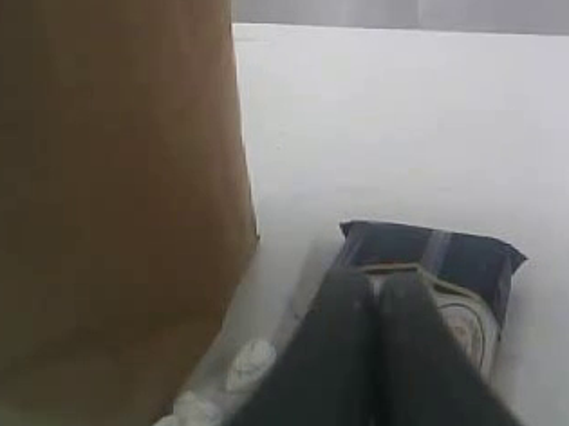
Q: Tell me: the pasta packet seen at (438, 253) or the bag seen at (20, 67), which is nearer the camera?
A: bag
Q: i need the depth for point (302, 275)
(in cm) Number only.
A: 45.9
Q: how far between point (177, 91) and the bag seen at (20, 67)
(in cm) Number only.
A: 6.8
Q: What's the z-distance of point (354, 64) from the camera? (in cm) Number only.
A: 67.4
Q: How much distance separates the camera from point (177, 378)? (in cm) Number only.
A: 39.3
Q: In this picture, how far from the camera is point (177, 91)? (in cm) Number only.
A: 34.3
